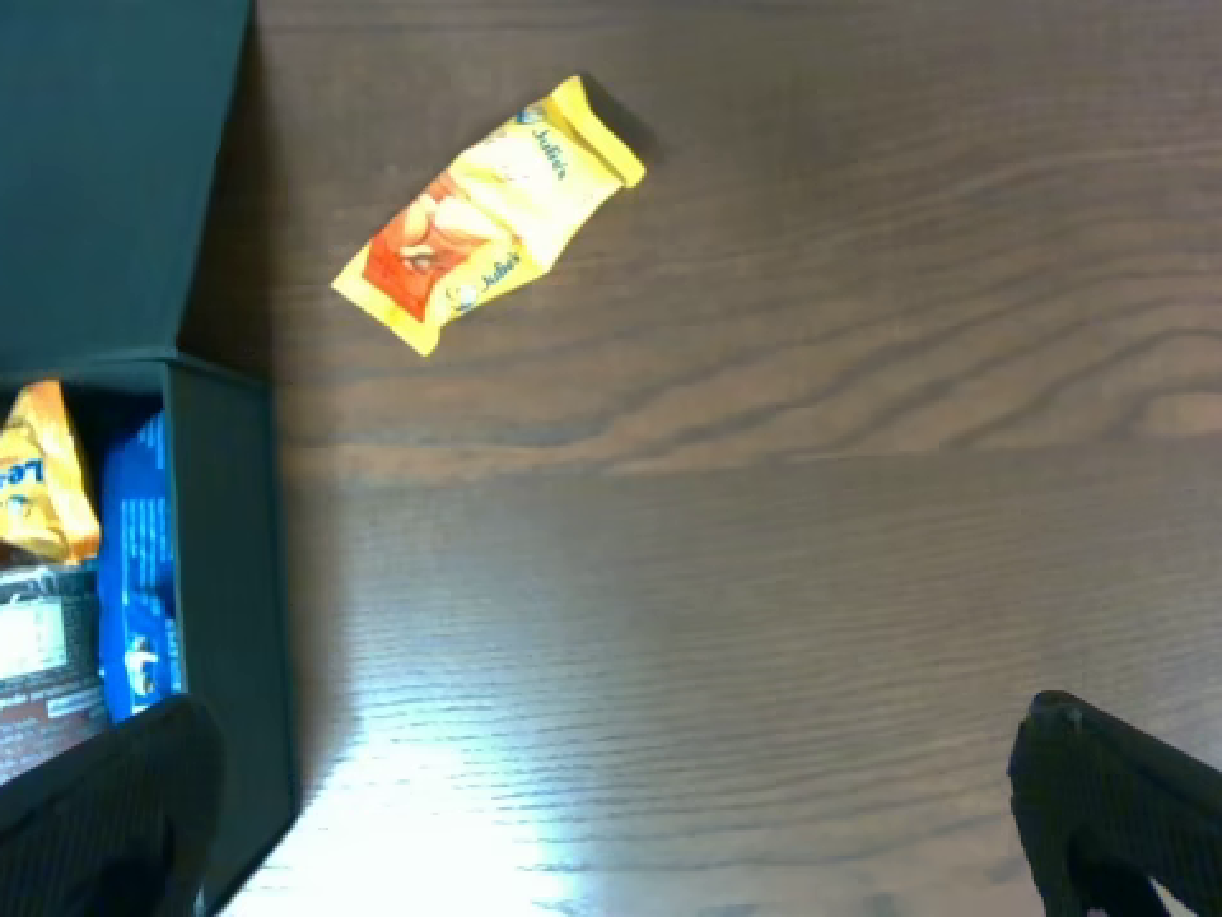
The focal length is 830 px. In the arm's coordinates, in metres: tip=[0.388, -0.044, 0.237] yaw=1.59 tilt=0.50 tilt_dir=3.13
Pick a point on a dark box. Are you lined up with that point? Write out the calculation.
Dark box: pixel (11, 118)
Going straight down, the gripper lands at: (598, 580)
Offset right in the picture ≈ -0.228 m
Offset up in the picture ≈ 0.176 m
Picture right, in the arm's axes = (cos(yaw), sin(yaw)) = (cos(1.59), sin(1.59)) = (-0.019, 1.000)
Picture up, in the arm's axes = (-sin(yaw), cos(yaw)) = (-1.000, -0.019)
Move = offset right × picture right + offset up × picture up = -0.228 × (-0.019, 1.000) + 0.176 × (-1.000, -0.019) = (-0.172, -0.231) m
Goal = tip + move = (0.388, -0.044) + (-0.172, -0.231) = (0.216, -0.275) m
Length of the move = √((-0.172)² + (-0.231)²) = 0.288 m
Lined up (within 0.02 m)? 0.288 ≥ 0.02, so no
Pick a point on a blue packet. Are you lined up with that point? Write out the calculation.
Blue packet: pixel (141, 666)
Going straight down, the gripper lands at: (598, 580)
Offset right in the picture ≈ -0.163 m
Offset up in the picture ≈ -0.029 m
Picture right, in the arm's axes = (cos(yaw), sin(yaw)) = (cos(1.59), sin(1.59)) = (-0.019, 1.000)
Picture up, in the arm's axes = (-sin(yaw), cos(yaw)) = (-1.000, -0.019)
Move = offset right × picture right + offset up × picture up = -0.163 × (-0.019, 1.000) + (-0.029) × (-1.000, -0.019) = (0.032, -0.162) m
Goal = tip + move = (0.388, -0.044) + (0.032, -0.162) = (0.420, -0.206) m
Length of the move = √(0.032² + (-0.162)²) = 0.165 m
Lined up (within 0.02 m)? 0.165 ≥ 0.02, so no
